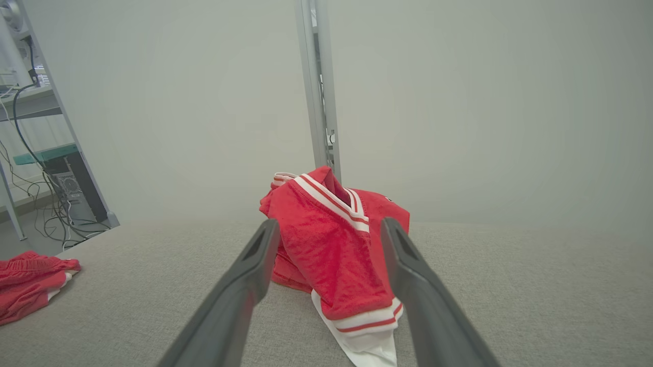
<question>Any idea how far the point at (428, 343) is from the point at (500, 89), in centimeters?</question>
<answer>Looks like 66.7 centimeters.</answer>
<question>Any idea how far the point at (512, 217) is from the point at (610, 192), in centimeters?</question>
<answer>Looks like 20.6 centimeters.</answer>
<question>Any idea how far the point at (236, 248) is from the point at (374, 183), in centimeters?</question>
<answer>Looks like 43.7 centimeters.</answer>
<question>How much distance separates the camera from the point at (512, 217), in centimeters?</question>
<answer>It's roughly 63.4 centimeters from the lens.</answer>
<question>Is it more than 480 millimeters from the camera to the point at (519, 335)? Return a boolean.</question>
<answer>false</answer>
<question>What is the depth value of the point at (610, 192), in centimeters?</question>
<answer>54.9 centimeters or so.</answer>
